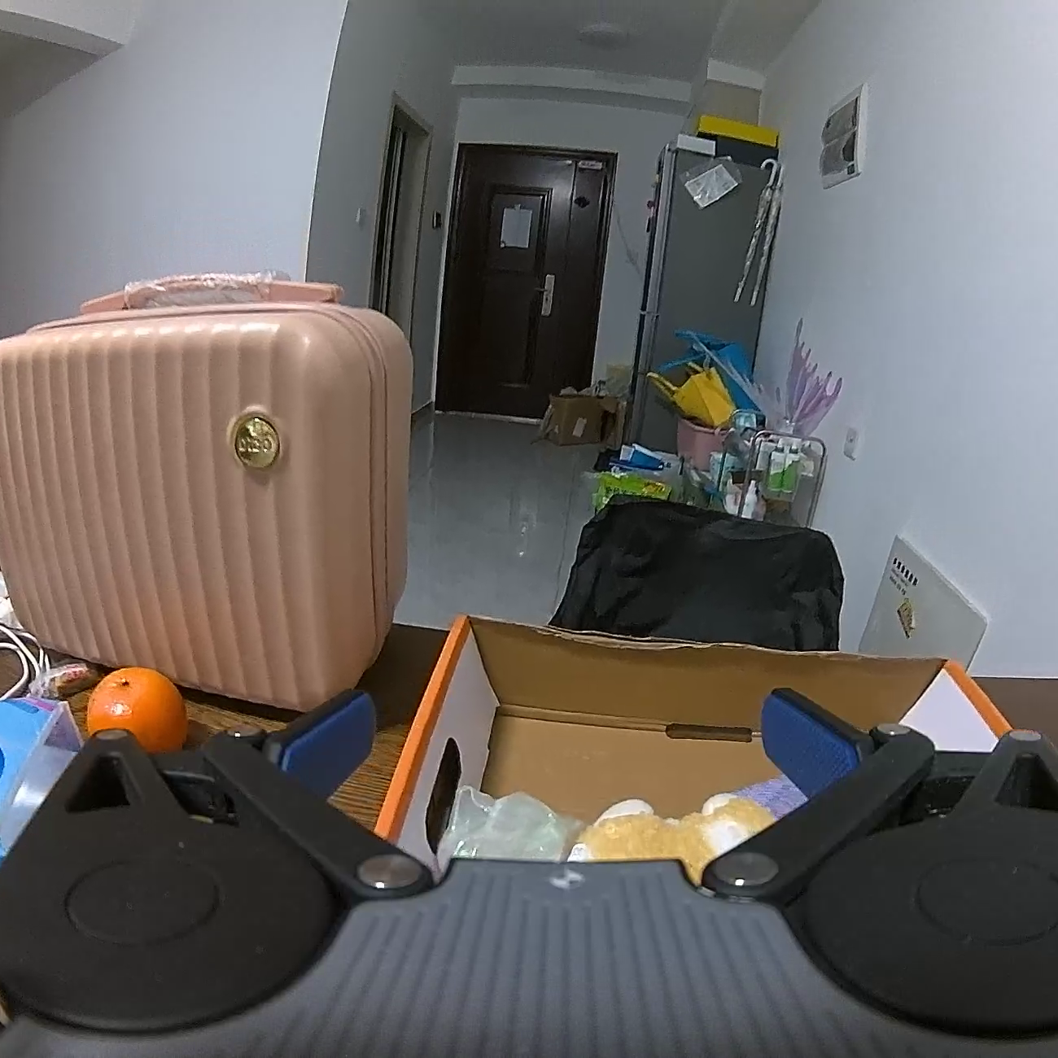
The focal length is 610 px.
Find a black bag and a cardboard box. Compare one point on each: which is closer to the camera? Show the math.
Black bag: pixel (665, 570), depth ≈ 111.8 cm
Cardboard box: pixel (574, 417), depth ≈ 403.4 cm
Compare the depths: 111.8 < 403.4
Answer: black bag
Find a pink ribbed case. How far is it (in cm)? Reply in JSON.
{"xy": [141, 545], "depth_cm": 28.3}
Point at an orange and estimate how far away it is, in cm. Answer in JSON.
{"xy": [136, 699], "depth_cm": 25.8}
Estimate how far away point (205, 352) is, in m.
0.24
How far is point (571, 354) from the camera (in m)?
4.44
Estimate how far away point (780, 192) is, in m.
2.33
